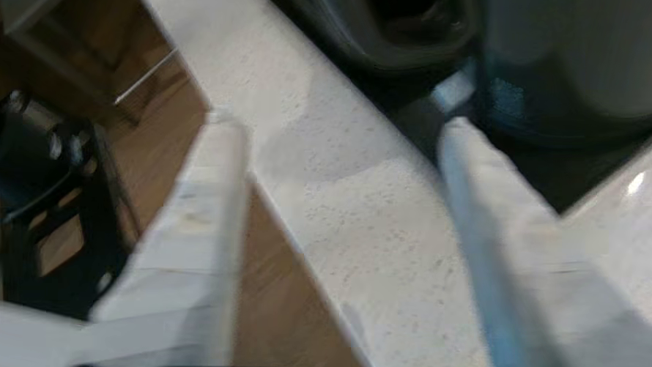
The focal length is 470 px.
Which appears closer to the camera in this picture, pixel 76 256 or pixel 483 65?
pixel 483 65

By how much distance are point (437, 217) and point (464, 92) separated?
0.081 metres

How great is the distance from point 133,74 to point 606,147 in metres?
1.848

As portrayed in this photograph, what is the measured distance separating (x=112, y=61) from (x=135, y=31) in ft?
0.520

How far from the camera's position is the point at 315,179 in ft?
1.161

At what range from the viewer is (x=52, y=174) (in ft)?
1.576

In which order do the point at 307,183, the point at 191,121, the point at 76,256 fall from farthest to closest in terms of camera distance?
the point at 191,121 > the point at 76,256 > the point at 307,183

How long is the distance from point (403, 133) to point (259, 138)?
12.6 cm

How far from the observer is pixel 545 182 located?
0.283 meters

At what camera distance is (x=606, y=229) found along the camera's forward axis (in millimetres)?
271

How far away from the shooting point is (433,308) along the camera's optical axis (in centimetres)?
29.0

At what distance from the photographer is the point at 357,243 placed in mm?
323

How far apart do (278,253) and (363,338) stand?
1040mm

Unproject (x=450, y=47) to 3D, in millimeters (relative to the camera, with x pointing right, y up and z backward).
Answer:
(62, 68, -236)

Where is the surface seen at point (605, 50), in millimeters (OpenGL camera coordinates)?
(122, 59, -207)

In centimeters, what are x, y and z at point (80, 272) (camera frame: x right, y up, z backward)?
(-23.6, -8.6, -44.2)

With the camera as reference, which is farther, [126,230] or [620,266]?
[126,230]

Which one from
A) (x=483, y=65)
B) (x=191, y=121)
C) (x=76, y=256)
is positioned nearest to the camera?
(x=483, y=65)

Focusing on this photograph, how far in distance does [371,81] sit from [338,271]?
141 mm

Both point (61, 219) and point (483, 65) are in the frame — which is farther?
point (61, 219)

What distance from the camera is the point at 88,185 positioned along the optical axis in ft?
1.619

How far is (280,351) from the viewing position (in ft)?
3.898

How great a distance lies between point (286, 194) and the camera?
0.359 meters
